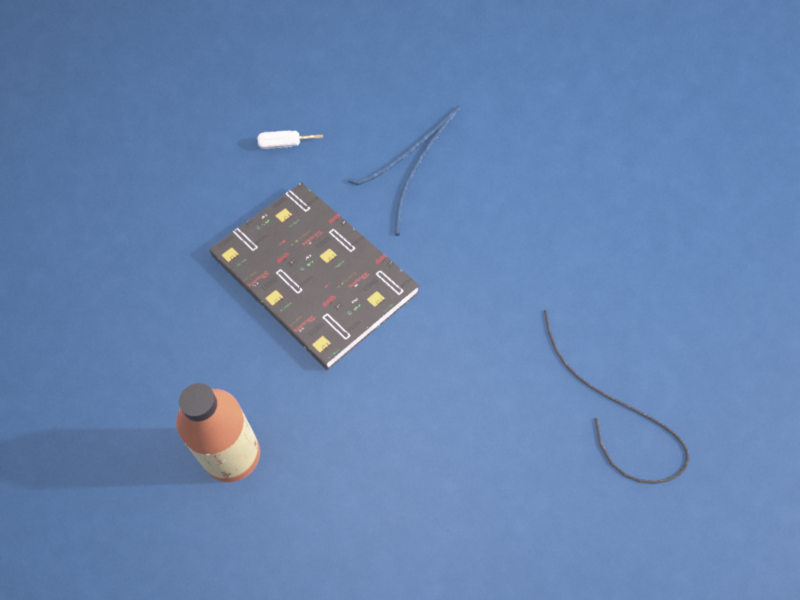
Give me the range from the camera to the book @ column 315, row 274.
[A] 168.4 cm [B] 85.0 cm [C] 42.9 cm [D] 21.6 cm
B
Give me the range from the camera to the screwdriver @ column 281, row 139.
[A] 338.1 cm [B] 638.1 cm [C] 94.9 cm [D] 179.1 cm
C
Give me the range from the camera to the spot at pixel column 642, row 60.
[A] 31.9 cm [B] 187.6 cm [C] 57.6 cm [D] 104.0 cm
D
Give me the range from the camera to the spot at pixel column 789, row 22.
[A] 107.7 cm [B] 183.1 cm
A
Give me the range from the camera to the spot at pixel column 36, row 206.
[A] 91.9 cm [B] 192.8 cm [C] 404.2 cm [D] 847.4 cm
A
Give me the range from the camera to the spot at pixel column 405, row 291.
[A] 56.2 cm [B] 83.8 cm
B
What's the camera depth reading for the spot at pixel column 249, row 258?
[A] 86.1 cm [B] 48.3 cm
A
For this image, determine the depth of the spot at pixel column 491, row 244.
[A] 184.4 cm [B] 88.8 cm [C] 42.8 cm
B
